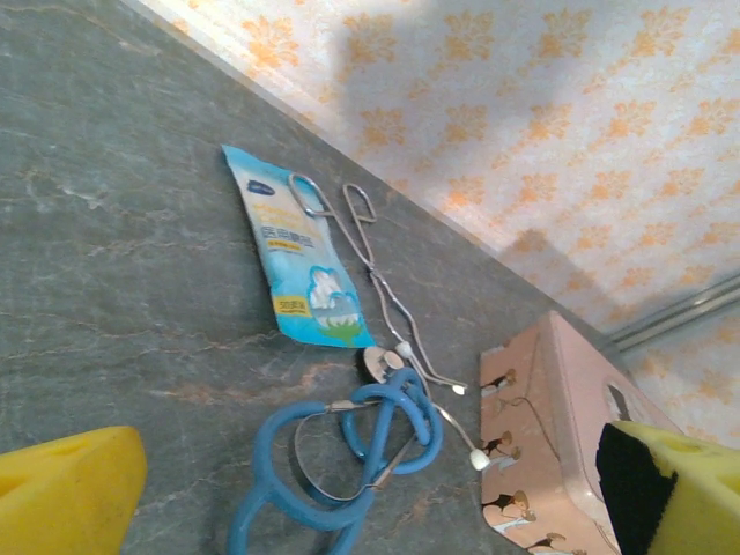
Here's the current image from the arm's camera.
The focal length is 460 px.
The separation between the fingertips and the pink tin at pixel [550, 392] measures 298mm.
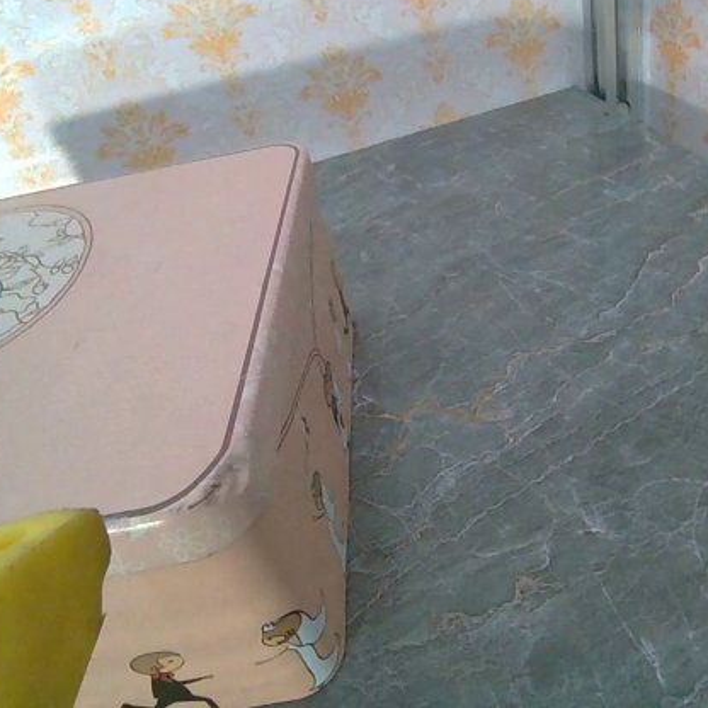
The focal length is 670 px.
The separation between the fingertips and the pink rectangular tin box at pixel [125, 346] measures 113mm.
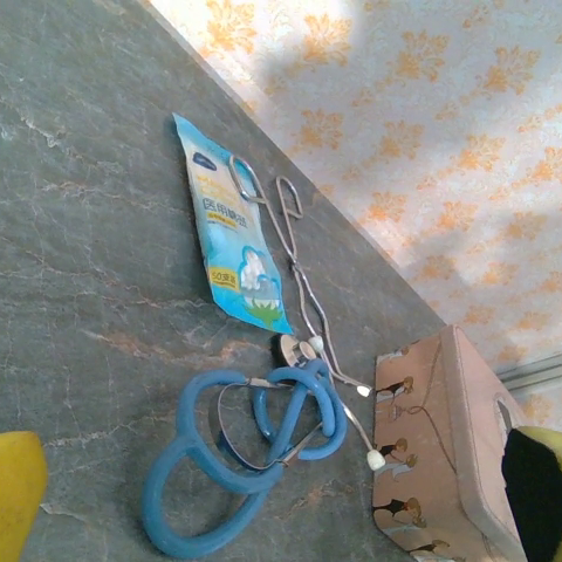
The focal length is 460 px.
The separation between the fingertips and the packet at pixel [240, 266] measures 226mm.
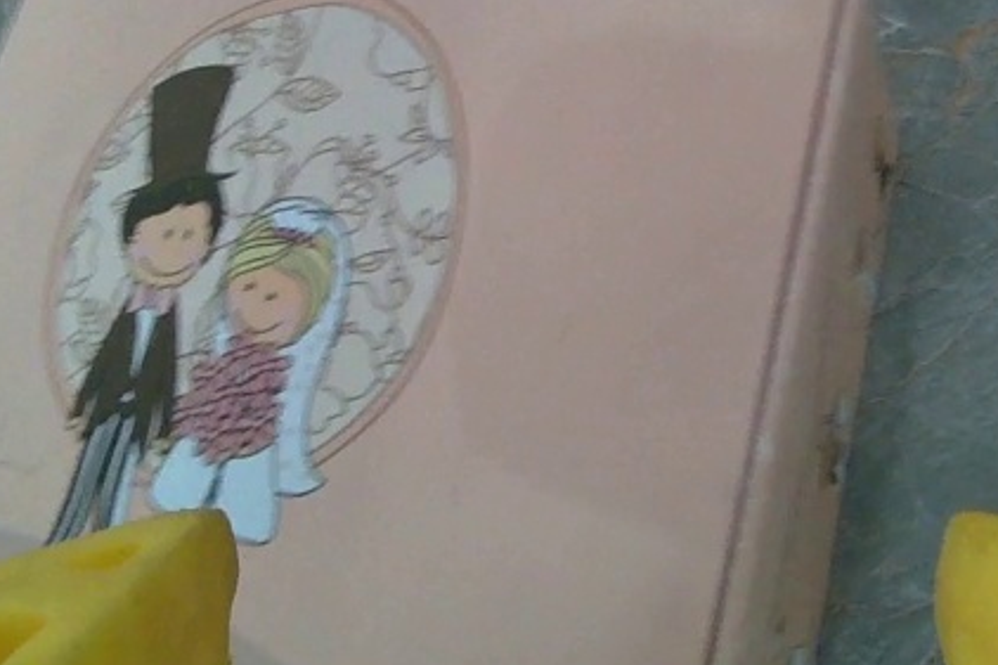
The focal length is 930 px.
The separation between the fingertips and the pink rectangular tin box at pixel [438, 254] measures 95mm.
